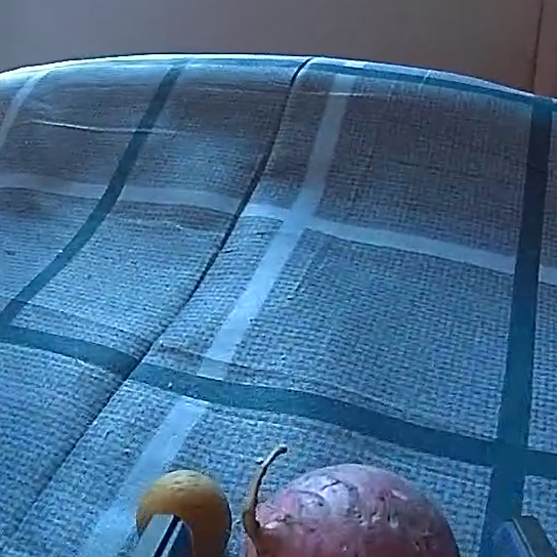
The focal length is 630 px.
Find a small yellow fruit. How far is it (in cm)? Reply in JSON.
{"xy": [181, 493], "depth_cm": 15.2}
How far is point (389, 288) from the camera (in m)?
0.252
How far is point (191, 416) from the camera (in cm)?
20.2
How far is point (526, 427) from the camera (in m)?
0.200
